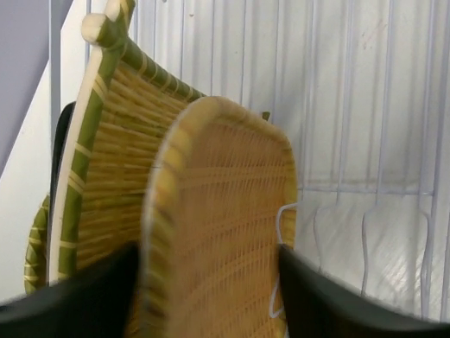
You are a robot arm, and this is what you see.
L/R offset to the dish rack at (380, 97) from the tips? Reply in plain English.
I need to move sideways to line up with the dish rack at (380, 97), and the move is 14.3 cm right.
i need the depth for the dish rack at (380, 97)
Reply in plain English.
By my estimate, the dish rack at (380, 97) is 29.0 cm from the camera.
